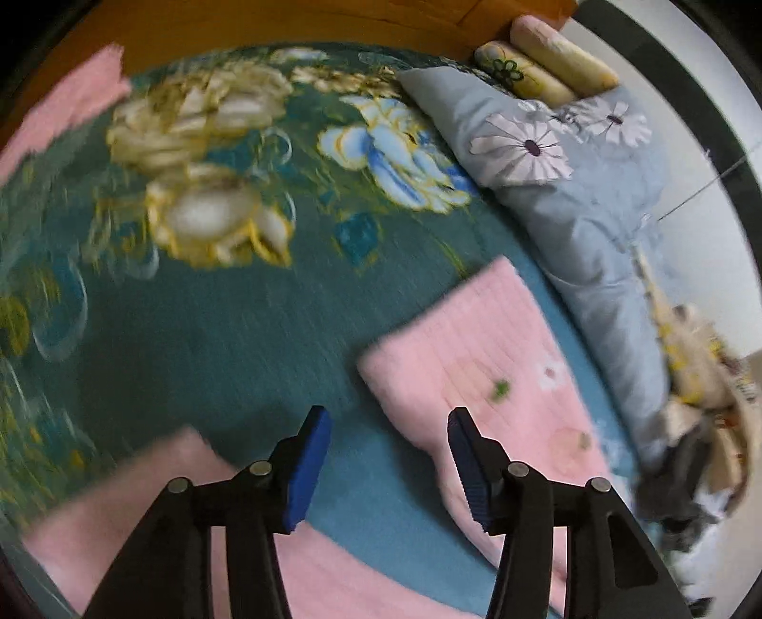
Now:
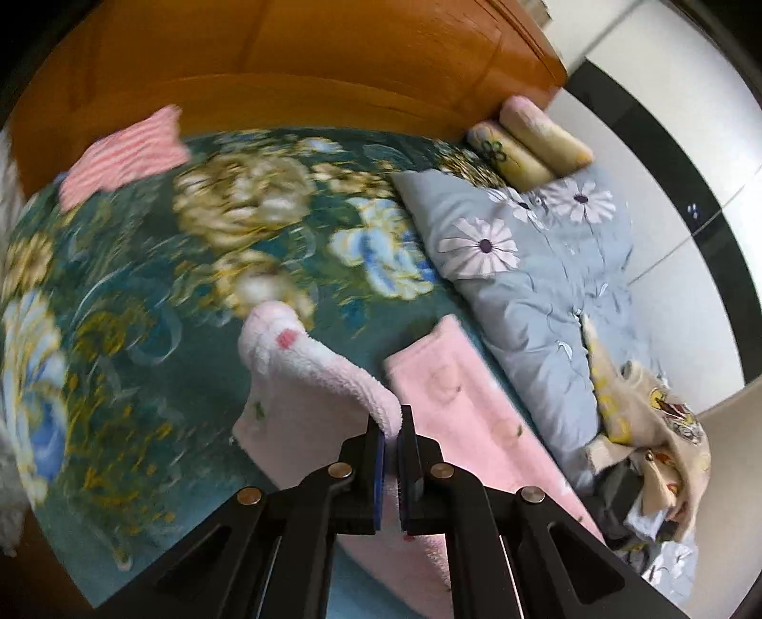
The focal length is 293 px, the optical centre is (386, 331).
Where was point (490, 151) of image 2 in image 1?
[503, 70]
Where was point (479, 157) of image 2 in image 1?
[491, 76]
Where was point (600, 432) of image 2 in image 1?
[671, 391]
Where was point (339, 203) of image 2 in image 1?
[329, 101]
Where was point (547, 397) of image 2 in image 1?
[627, 349]
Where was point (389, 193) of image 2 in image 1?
[395, 94]
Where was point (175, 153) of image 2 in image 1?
[115, 90]
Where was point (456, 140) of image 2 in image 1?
[463, 58]
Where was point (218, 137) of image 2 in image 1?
[169, 66]
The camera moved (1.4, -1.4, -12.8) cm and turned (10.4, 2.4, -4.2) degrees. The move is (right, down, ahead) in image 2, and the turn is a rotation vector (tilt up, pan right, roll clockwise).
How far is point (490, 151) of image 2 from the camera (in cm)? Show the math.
In image 1: (503, 70)
Lens distortion: too large to triangulate
Depth by eye: about 79.8 cm
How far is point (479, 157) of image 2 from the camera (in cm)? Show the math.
In image 1: (491, 76)
Lens distortion: too large to triangulate
Depth by eye: about 84.8 cm
